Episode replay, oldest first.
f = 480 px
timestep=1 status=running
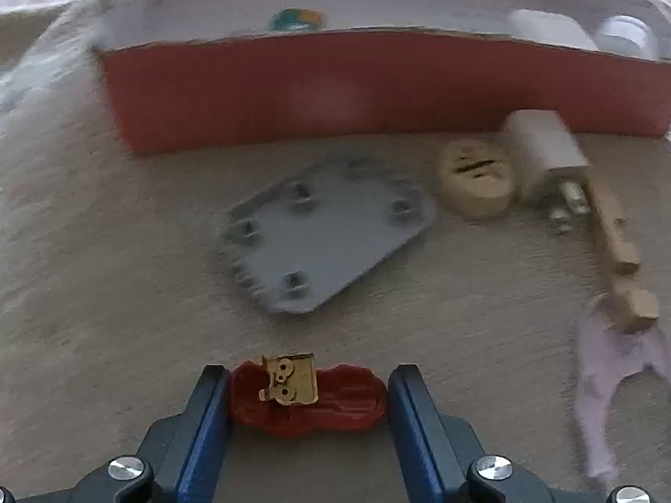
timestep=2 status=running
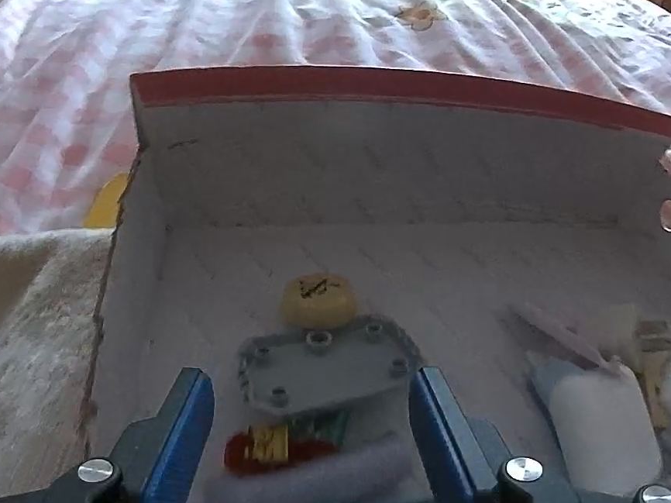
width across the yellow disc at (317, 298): 1.2 inches.
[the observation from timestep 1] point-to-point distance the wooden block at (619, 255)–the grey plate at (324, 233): 4.0 inches.
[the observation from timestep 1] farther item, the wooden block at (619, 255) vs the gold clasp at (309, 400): The wooden block.
